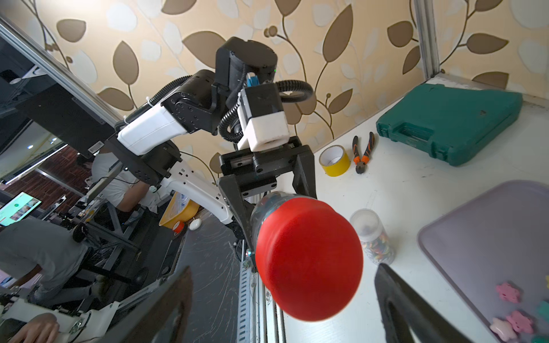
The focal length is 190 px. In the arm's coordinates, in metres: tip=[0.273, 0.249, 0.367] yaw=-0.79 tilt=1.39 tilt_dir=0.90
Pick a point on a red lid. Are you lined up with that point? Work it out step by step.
Red lid: at (308, 264)
Going straight down, the gripper lands at: (292, 286)
Offset right in the image ≈ 0.011 m
Offset up in the image ≈ 0.008 m
Image right, in the arm's axes = (cos(yaw), sin(yaw)) = (cos(-0.79), sin(-0.79)) = (0.704, -0.710)
Image up, in the arm's axes = (-sin(yaw), cos(yaw)) = (0.710, 0.704)
Move = offset right · image right + offset up · image up = 0.011 · (0.704, -0.710) + 0.008 · (0.710, 0.704) = (0.013, -0.002) m
Goal = tip + move = (0.273, 0.249) + (0.013, -0.002) = (0.286, 0.247) m
Length of the move = √(0.013² + (-0.002)²) = 0.013 m
Lined up (within 0.02 m)? 0.013 < 0.02, so yes
